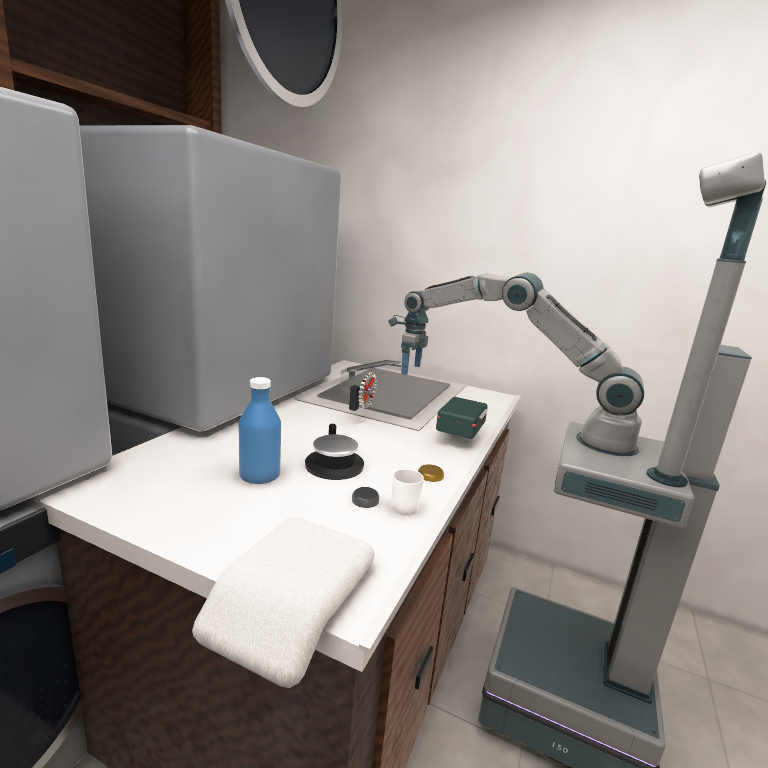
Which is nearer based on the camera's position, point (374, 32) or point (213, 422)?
point (213, 422)

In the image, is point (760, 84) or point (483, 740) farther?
point (760, 84)

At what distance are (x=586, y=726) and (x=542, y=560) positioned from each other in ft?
3.47

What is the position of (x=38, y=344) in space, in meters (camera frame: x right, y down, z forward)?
(-0.738, -0.084, 1.017)

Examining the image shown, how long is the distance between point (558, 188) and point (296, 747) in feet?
6.69

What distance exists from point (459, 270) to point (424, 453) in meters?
1.05

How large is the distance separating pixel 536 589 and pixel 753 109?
2.06 metres

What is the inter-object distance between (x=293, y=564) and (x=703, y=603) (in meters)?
2.12

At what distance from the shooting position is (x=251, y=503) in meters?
1.16

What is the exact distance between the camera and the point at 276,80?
4.659ft

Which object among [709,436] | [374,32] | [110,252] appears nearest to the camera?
[709,436]

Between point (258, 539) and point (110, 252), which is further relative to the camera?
point (110, 252)

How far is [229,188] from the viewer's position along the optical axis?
52.90 inches

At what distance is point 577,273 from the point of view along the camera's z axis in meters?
2.01

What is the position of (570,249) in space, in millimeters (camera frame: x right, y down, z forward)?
(782, -564, 1996)

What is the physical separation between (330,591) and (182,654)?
469mm

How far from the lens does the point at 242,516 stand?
110.3 centimetres

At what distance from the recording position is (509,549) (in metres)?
2.46

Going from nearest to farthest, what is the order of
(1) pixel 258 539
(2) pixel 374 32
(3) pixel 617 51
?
(1) pixel 258 539, (3) pixel 617 51, (2) pixel 374 32

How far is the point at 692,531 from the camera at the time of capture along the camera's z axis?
4.090 feet

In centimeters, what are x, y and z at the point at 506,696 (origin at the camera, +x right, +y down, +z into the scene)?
(37.4, 95.4, 145.4)

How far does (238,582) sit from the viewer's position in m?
0.83

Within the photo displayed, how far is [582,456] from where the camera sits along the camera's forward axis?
125.6 centimetres
